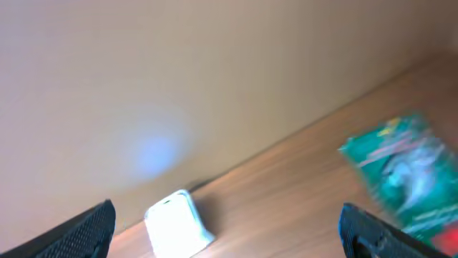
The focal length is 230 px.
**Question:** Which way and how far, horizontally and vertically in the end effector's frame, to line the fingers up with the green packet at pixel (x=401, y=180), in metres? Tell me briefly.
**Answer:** Move 0.309 m right and 0.184 m down.

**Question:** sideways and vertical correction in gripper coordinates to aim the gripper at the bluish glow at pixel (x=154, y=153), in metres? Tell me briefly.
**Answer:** Move the gripper 0.158 m left and 0.185 m down.

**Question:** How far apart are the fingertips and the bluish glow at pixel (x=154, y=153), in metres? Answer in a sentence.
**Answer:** The separation between the fingertips and the bluish glow at pixel (x=154, y=153) measures 0.432 m.

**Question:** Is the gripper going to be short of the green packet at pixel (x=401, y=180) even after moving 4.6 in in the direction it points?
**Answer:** Yes.

